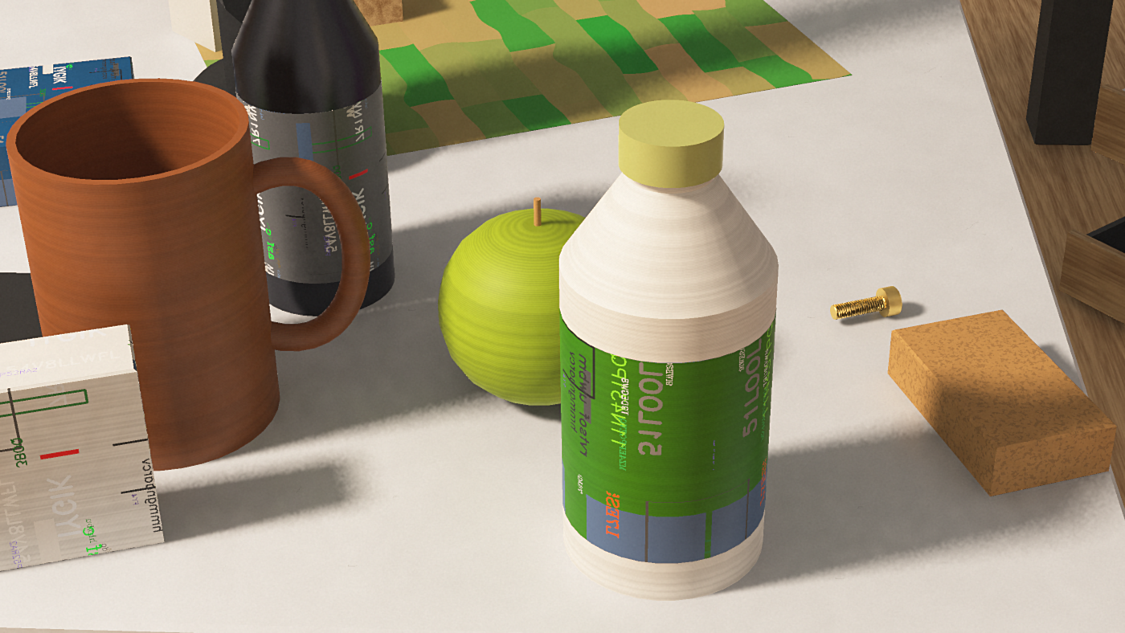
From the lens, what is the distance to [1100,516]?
0.612 m

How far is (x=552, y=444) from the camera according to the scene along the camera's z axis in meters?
0.650

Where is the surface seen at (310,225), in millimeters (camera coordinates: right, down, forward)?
(-95, -34, 702)

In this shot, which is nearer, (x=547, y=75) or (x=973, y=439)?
(x=973, y=439)

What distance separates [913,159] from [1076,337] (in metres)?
1.409

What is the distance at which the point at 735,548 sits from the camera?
1.898 feet

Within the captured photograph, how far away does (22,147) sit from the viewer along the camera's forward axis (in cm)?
61.8

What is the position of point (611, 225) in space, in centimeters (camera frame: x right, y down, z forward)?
(1.4, -2.6, 53.3)

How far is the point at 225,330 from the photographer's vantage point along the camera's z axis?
625 millimetres

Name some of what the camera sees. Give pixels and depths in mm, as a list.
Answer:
- mug [172,251]: 598 mm
- bottle [666,367]: 533 mm

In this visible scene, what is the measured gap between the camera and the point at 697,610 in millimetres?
576

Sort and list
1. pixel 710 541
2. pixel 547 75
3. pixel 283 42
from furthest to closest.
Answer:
pixel 547 75 > pixel 283 42 > pixel 710 541

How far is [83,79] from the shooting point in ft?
2.764

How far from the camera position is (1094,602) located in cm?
57.7

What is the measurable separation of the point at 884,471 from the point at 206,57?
45.2 centimetres

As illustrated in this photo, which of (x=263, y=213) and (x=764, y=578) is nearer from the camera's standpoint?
(x=764, y=578)

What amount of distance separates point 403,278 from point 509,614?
0.208 metres

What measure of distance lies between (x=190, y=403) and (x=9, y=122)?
23.8 centimetres
